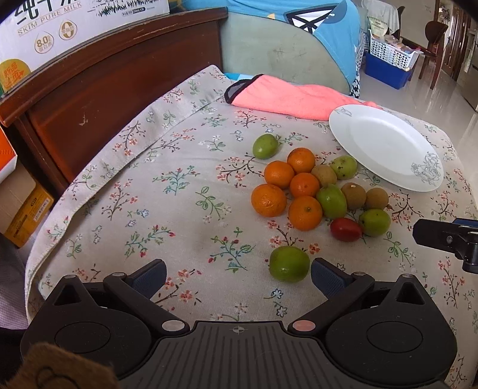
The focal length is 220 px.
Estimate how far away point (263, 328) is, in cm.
6.0
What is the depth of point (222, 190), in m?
0.244
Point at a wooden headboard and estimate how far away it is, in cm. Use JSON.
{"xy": [119, 78], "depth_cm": 25.4}
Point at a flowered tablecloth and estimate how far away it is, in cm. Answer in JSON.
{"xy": [179, 191], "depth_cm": 24.5}
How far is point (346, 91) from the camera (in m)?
0.425
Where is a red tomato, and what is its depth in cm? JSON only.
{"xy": [346, 229], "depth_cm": 18.8}
